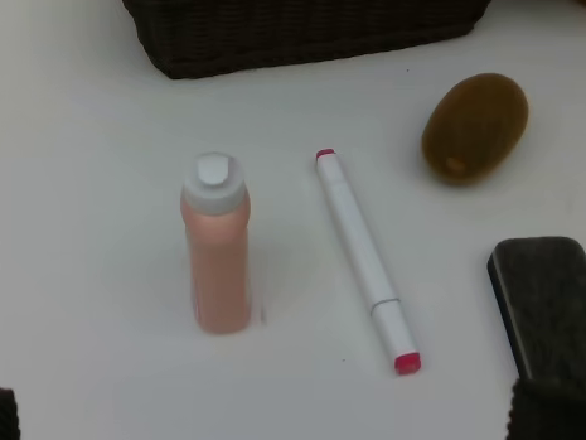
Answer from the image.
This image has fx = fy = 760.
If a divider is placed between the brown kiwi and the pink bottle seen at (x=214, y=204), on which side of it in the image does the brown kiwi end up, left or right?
right
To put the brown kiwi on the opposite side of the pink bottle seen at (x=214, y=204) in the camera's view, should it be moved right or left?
left
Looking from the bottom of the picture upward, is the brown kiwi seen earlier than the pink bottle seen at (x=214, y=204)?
no
